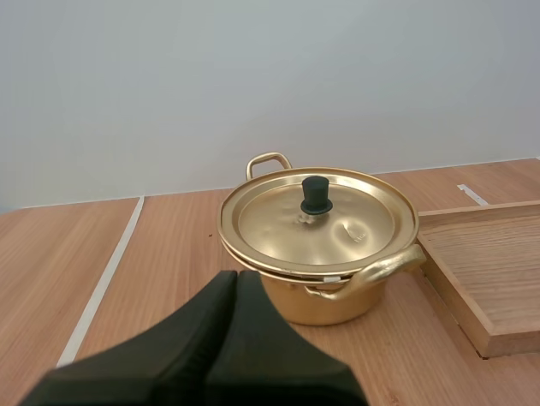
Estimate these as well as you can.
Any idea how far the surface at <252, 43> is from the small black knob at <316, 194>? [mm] About 231 millimeters
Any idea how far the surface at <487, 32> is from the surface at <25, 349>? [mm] About 600 millimeters
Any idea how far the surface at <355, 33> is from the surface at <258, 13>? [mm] About 120 millimeters
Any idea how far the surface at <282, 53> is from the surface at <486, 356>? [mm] About 369 millimeters
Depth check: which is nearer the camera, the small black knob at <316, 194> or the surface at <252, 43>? The small black knob at <316, 194>
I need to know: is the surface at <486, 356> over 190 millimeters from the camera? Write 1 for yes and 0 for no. 1
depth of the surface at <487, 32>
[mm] About 413 millimeters
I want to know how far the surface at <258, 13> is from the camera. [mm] About 382 millimeters
